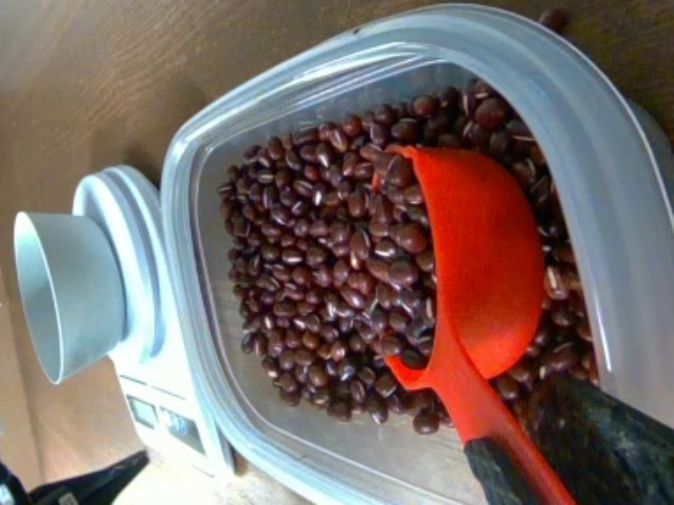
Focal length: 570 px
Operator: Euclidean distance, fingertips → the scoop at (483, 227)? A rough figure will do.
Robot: Approximately 0.06 metres.
